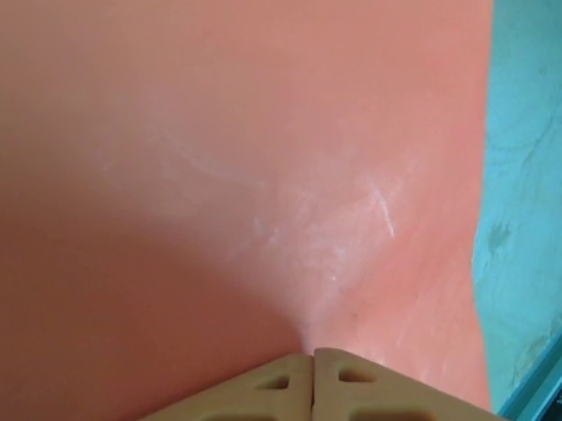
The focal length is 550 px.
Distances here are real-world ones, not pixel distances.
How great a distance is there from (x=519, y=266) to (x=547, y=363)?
0.365ft

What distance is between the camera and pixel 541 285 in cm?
34.4

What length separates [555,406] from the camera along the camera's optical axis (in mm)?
390

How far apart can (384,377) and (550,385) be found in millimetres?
356

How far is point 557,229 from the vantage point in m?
0.343

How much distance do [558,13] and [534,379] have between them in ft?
0.790

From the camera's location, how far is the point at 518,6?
25.2 cm

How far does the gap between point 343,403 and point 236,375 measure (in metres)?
0.019

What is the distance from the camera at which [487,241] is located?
280 millimetres

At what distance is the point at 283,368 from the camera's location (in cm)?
8.4

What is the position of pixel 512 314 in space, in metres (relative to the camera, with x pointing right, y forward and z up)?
(0.139, 0.322, -0.062)

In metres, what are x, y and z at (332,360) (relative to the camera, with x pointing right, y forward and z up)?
(0.008, 0.086, -0.023)

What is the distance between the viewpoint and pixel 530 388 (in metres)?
0.367

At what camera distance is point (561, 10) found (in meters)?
0.284

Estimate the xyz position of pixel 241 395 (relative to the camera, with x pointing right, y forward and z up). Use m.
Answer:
(-0.005, 0.077, -0.025)

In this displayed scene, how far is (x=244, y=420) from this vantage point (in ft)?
0.242
